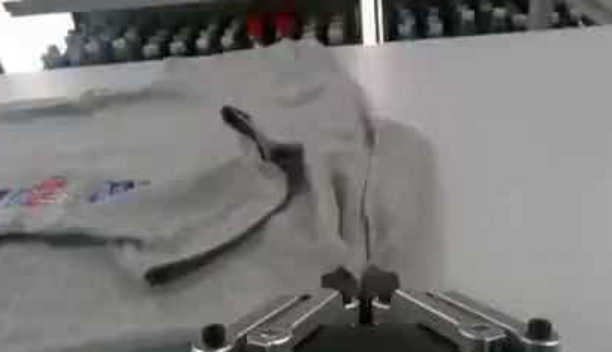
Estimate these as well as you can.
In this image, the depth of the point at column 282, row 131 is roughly 0.406 metres.
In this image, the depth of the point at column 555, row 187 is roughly 0.306 metres.
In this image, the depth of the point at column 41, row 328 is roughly 0.262 metres.
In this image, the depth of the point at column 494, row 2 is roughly 1.306 metres.
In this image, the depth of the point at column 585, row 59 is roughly 0.463 metres.
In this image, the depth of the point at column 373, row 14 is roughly 1.170 metres.
